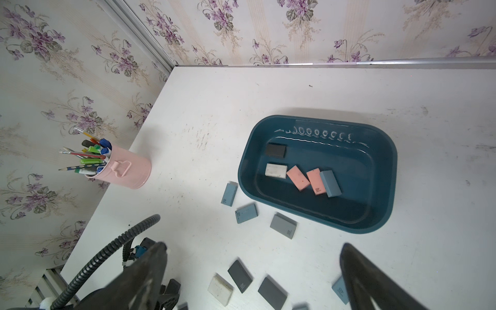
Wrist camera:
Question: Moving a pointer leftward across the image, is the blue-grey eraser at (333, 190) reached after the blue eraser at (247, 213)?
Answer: No.

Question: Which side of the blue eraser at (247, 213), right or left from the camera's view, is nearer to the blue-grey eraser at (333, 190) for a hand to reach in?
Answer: Right.

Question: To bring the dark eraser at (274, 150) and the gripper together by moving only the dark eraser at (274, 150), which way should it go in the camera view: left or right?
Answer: Left.

